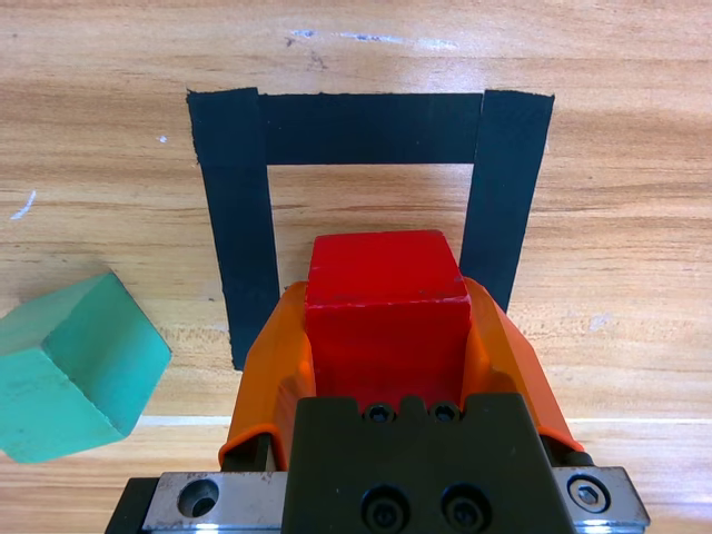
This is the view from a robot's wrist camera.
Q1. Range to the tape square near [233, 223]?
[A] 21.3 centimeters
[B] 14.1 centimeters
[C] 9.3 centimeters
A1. [B] 14.1 centimeters

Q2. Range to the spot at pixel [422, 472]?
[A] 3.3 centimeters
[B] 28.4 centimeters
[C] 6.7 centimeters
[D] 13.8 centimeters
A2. [C] 6.7 centimeters

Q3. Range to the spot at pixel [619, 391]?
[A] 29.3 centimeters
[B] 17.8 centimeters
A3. [B] 17.8 centimeters

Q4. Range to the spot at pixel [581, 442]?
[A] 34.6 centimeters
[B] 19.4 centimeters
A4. [B] 19.4 centimeters

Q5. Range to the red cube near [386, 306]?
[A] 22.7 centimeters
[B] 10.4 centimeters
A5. [B] 10.4 centimeters

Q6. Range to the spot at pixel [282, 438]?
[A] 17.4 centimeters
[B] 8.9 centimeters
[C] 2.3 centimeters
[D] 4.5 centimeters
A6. [B] 8.9 centimeters

